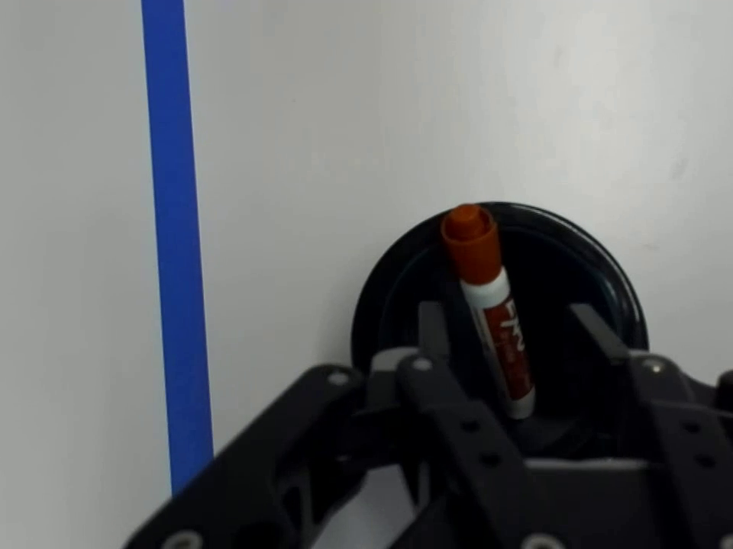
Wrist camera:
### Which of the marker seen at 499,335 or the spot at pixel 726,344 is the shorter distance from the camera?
The marker seen at 499,335.

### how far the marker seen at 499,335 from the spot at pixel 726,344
Roughly 5.5 in.

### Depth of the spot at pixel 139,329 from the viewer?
Roughly 12.1 in.

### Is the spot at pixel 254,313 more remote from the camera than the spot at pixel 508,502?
Yes.

